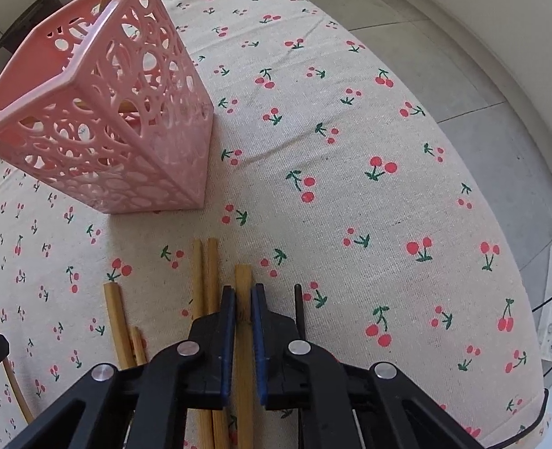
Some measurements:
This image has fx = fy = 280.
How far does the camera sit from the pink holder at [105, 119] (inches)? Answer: ~2.4 in.
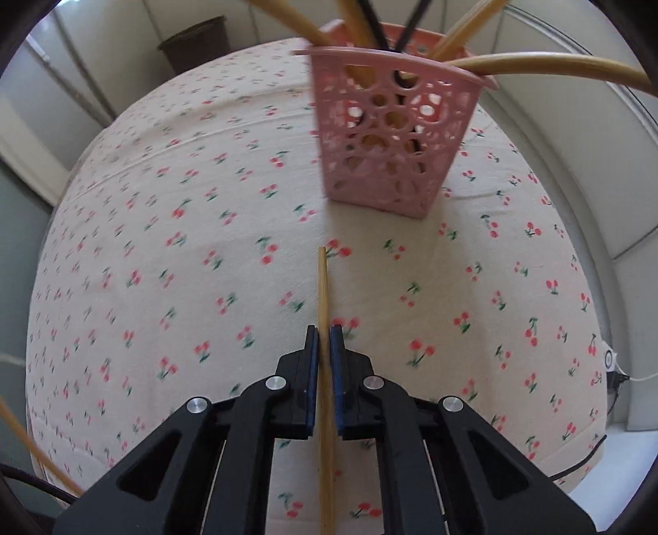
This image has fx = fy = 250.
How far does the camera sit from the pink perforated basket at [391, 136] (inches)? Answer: ~4.0 in.
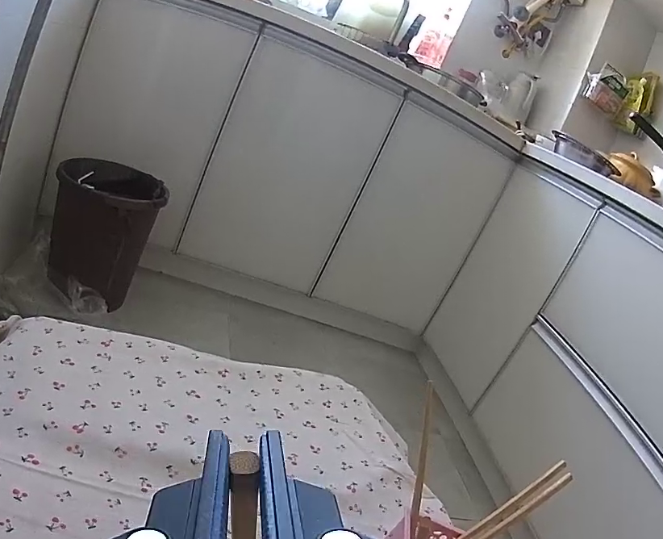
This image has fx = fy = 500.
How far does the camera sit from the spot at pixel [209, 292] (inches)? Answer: ~53.6 in.
